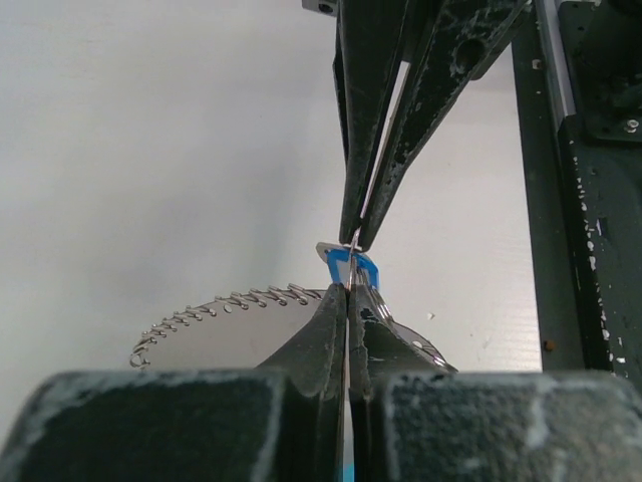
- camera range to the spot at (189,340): 8.1 in
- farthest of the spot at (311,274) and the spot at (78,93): The spot at (78,93)
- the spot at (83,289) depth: 12.5 in
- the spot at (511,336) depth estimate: 10.6 in
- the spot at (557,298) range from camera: 11.5 in
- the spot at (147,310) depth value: 12.0 in
